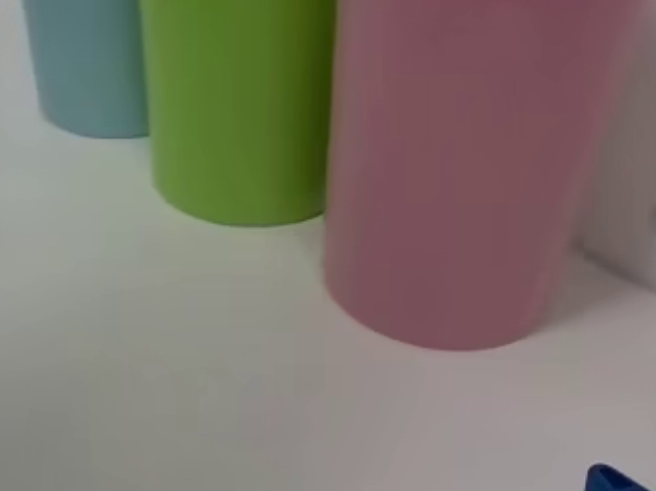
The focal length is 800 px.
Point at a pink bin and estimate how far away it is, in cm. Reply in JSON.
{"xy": [475, 81], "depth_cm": 36.8}
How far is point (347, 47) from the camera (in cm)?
41.1
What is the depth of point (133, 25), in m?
0.61
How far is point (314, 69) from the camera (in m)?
0.51
